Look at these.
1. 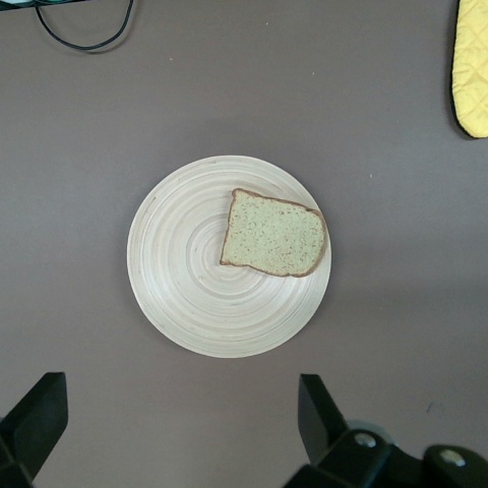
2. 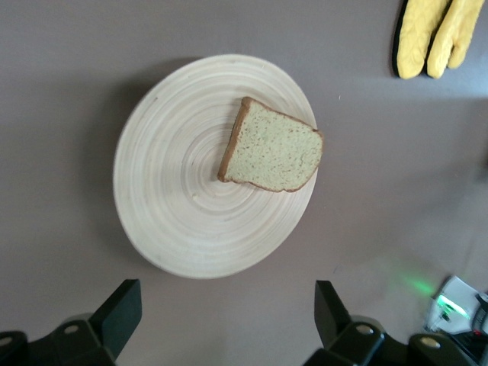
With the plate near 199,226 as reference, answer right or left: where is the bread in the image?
right

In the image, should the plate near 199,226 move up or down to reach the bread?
up

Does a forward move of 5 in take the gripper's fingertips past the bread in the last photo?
no

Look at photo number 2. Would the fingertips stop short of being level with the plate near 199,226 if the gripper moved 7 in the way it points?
yes

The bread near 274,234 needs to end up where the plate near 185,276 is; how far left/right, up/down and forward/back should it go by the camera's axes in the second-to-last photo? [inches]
left: 5.2 in, then down: 2.5 in, then forward: 1.6 in

